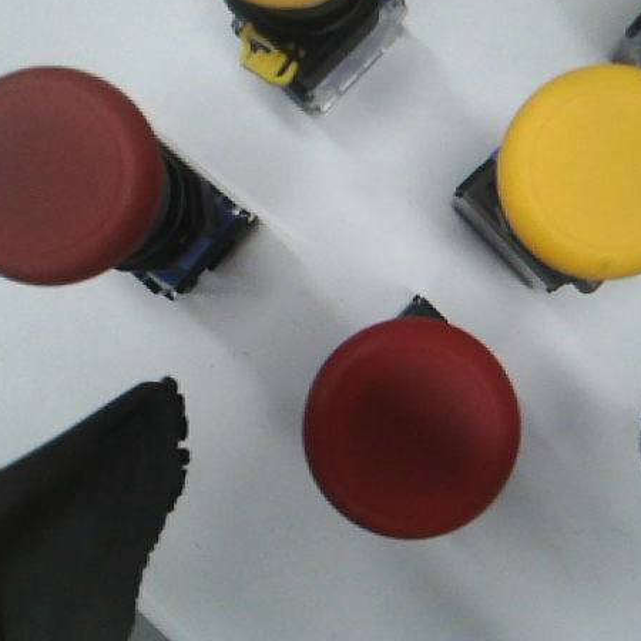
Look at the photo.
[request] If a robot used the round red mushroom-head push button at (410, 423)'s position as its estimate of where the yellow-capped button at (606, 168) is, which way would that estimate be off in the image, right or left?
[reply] left
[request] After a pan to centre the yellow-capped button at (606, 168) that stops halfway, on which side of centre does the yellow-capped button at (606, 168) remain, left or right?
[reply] right
